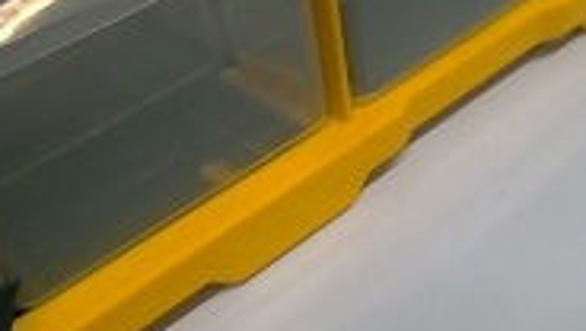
the spot at pixel (495,4)/the spot at pixel (390,233) farther from lens: spot at pixel (495,4)
the spot at pixel (294,103) depth value (m): 0.217
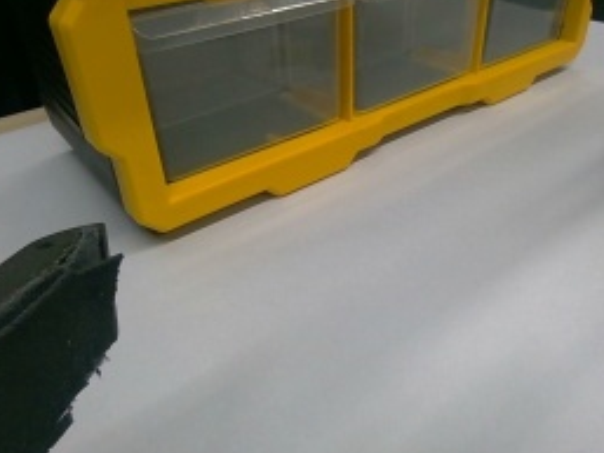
the spot at pixel (487,242)/the spot at pixel (83,198) farther from lens: spot at pixel (83,198)
the spot at pixel (34,123) depth value (m): 0.386
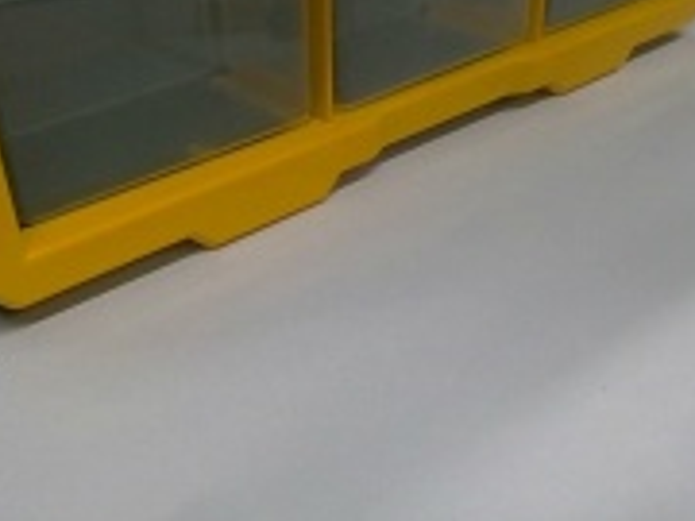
the spot at pixel (395,395)/the spot at pixel (229,499) farther from lens: spot at pixel (395,395)
the spot at pixel (658,306) depth value (m): 0.254
